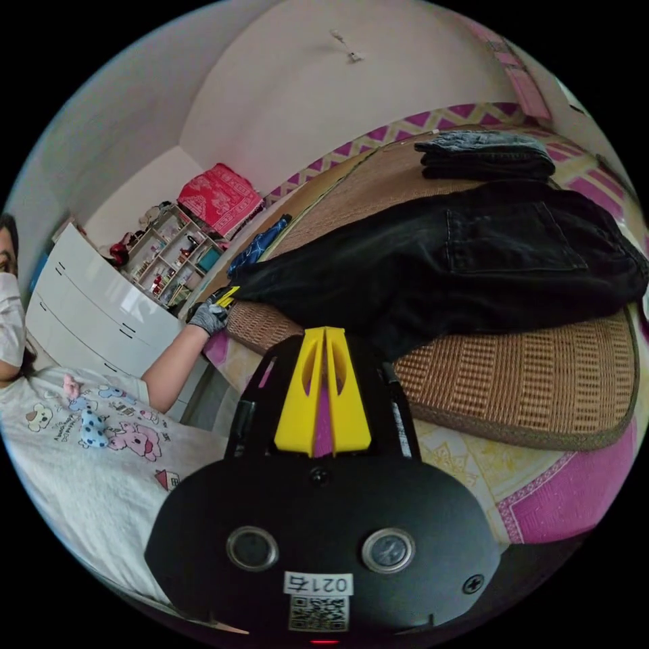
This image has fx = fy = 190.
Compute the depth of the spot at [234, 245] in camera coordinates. ~2.29 meters.
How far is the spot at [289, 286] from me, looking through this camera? ~0.45 meters.
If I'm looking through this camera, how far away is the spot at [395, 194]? ~0.50 meters.
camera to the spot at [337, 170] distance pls ~1.44 meters.
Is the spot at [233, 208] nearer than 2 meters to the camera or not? No.
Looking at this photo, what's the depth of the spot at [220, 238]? ~2.69 meters.
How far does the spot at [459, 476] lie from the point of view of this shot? ~0.11 meters.
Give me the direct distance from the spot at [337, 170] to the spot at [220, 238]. ~2.20 meters.
